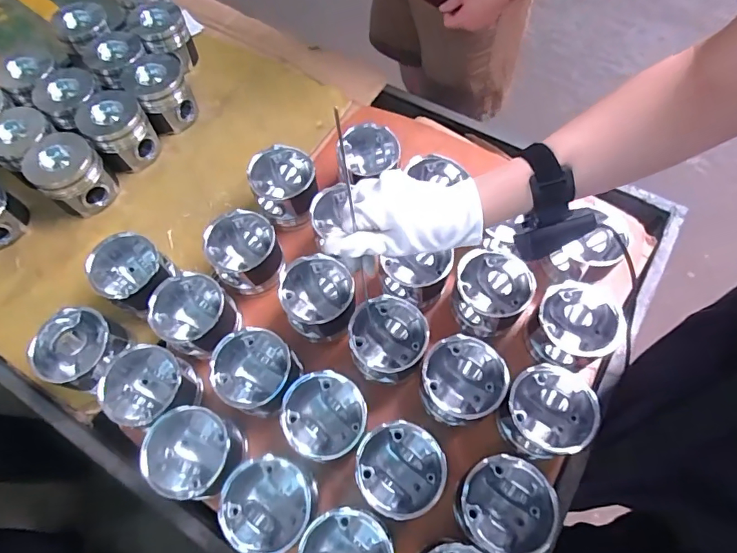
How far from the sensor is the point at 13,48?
1728 mm

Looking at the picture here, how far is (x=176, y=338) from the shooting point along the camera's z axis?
0.555 metres

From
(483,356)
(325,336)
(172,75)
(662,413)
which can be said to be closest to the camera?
(662,413)

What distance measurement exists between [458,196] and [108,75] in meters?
0.632

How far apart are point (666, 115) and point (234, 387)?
489mm

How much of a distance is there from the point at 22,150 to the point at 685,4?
230.8 centimetres

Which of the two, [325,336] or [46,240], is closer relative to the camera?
[325,336]

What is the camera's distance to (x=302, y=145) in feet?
2.634

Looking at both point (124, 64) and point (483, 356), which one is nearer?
point (483, 356)

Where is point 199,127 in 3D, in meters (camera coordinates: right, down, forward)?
(-0.289, -0.255, 0.794)

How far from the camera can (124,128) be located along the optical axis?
2.267 feet

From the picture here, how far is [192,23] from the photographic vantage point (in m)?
0.903

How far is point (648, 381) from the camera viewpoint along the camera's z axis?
0.465 m

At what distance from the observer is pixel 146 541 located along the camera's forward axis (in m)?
1.055

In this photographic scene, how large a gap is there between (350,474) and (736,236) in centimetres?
161.2

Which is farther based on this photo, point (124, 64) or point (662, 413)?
point (124, 64)

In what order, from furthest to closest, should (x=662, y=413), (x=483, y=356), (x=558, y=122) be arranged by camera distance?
(x=558, y=122), (x=483, y=356), (x=662, y=413)

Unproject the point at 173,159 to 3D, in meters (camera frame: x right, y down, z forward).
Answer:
(-0.320, -0.192, 0.761)

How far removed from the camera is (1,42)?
171.2 centimetres

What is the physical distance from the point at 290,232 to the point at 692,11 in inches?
80.88

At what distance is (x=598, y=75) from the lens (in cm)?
181.9

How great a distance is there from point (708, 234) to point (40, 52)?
2484mm

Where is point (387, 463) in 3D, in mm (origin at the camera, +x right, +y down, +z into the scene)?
(22, 219, 542)
